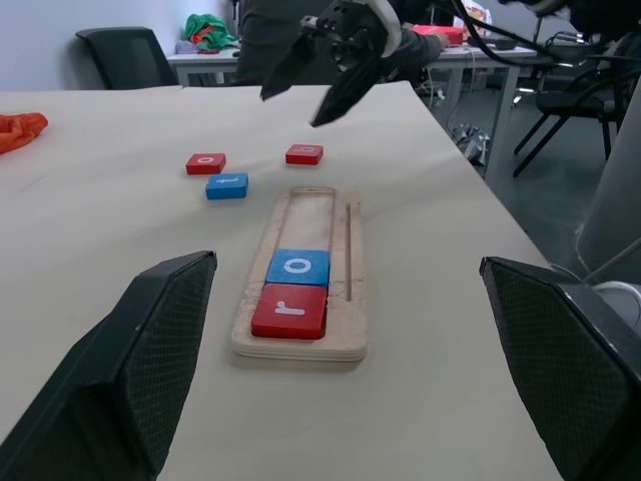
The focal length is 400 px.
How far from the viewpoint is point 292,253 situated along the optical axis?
0.211 m

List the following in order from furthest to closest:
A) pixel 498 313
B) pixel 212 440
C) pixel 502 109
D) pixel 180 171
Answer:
pixel 502 109, pixel 180 171, pixel 212 440, pixel 498 313

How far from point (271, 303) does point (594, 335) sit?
0.133 metres

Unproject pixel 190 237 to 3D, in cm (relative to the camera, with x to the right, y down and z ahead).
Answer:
(-8.1, -0.3, 24.9)

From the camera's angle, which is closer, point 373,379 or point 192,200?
point 373,379

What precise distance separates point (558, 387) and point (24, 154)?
1.639 ft

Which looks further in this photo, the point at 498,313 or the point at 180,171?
the point at 180,171

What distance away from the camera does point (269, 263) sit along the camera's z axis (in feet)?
0.695

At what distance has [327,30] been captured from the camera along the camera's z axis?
0.302 m

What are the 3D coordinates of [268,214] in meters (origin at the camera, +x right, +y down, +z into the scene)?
(-0.035, -0.019, 0.274)

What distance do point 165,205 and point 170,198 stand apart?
0.012 m

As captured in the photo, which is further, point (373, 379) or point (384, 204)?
point (384, 204)

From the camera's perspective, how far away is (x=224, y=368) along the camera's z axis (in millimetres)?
162

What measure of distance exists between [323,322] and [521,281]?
0.326 feet

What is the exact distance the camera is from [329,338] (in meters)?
0.165

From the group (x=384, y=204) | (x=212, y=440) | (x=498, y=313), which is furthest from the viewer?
(x=384, y=204)

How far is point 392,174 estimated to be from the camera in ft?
1.093

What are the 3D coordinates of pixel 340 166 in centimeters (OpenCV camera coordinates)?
(1.8, -6.7, 35.1)

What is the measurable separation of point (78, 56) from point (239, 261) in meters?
1.255

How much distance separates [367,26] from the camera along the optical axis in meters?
0.291

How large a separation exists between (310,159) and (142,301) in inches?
11.68

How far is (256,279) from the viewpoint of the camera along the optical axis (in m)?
0.200

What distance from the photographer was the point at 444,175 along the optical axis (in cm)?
33.0
